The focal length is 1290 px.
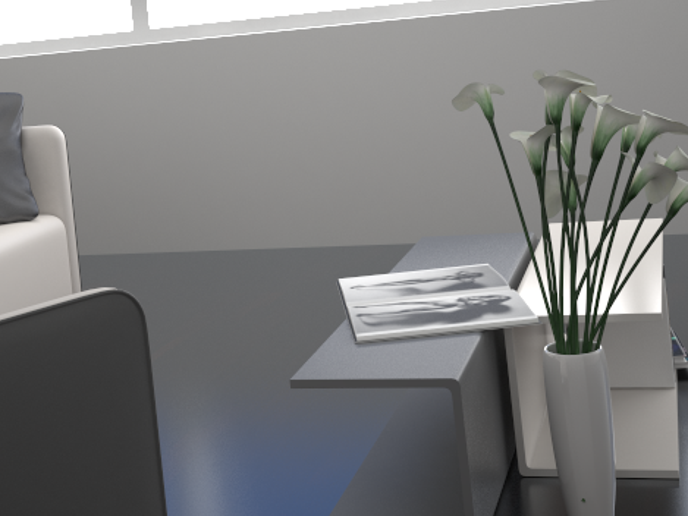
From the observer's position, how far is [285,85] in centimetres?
514

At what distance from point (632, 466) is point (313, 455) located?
0.67 m

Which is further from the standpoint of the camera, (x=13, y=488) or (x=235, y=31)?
(x=235, y=31)

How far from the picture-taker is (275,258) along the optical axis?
5087mm

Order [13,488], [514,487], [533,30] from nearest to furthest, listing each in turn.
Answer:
[13,488], [514,487], [533,30]

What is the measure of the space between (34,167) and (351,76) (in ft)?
4.68

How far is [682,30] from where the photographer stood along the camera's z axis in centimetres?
468

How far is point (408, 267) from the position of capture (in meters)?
3.17

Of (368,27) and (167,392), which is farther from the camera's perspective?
(368,27)

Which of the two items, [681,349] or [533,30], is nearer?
[681,349]

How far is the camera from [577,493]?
242cm

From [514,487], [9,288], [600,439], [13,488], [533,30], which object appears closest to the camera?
[13,488]

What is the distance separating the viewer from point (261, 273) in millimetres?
4838

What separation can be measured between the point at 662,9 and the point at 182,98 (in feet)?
6.30

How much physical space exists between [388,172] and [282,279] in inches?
26.9

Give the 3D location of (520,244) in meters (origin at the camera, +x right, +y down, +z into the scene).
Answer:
(0.44, -0.04, 3.33)

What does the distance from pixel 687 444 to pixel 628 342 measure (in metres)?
0.37

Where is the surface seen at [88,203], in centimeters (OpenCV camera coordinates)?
(-108, -22, 549)

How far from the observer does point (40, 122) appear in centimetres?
548

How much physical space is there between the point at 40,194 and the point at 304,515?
1941 millimetres

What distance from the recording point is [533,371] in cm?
292

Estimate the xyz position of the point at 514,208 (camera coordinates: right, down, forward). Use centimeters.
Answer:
(64, -19, 499)

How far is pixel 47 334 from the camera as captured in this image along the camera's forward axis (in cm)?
146
